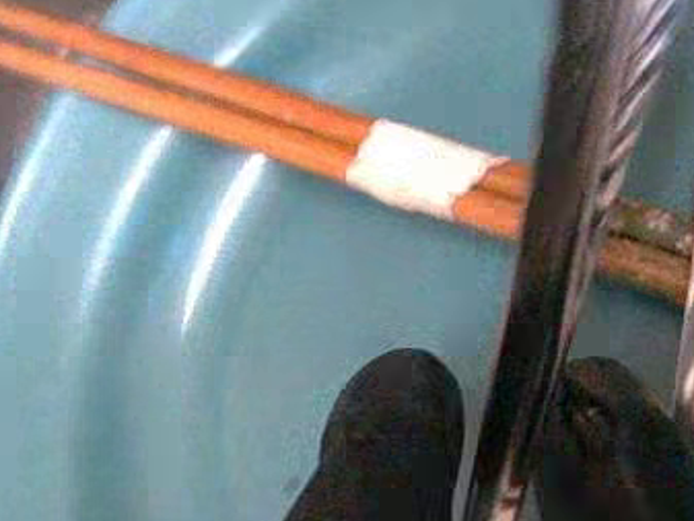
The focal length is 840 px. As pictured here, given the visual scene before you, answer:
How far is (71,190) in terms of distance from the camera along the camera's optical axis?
0.177m

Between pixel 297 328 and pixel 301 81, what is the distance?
0.045m

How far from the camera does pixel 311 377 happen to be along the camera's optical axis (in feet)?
0.494

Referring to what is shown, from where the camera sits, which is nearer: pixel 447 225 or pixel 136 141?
pixel 447 225

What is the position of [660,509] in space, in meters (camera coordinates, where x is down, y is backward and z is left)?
(0.021, -0.066, -0.026)

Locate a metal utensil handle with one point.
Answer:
[575,180]

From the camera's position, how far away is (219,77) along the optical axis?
15.7 centimetres

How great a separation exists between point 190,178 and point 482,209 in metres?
0.067

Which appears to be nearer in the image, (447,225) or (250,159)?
(447,225)

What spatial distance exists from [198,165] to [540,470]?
4.04 inches

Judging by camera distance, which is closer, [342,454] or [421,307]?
[342,454]

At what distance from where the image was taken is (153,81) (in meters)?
0.165

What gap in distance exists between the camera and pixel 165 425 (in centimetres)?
16.3

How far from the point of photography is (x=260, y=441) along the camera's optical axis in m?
0.154

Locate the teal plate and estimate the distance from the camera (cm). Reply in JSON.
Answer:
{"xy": [167, 449], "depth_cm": 16.1}

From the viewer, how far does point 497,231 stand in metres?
0.125

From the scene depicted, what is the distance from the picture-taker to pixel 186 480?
6.19 inches

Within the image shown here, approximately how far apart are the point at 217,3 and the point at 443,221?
0.061m

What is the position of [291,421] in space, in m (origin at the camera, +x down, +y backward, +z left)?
(0.030, -0.151, 0.010)
